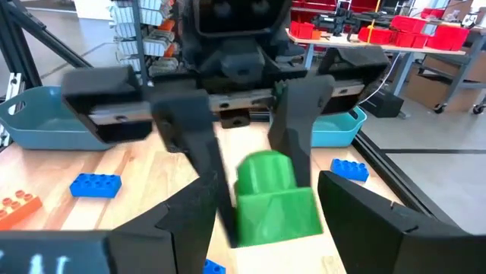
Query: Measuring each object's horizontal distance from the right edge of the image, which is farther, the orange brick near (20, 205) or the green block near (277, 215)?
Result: The orange brick.
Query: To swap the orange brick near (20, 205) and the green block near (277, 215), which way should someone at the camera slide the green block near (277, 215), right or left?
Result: Left.
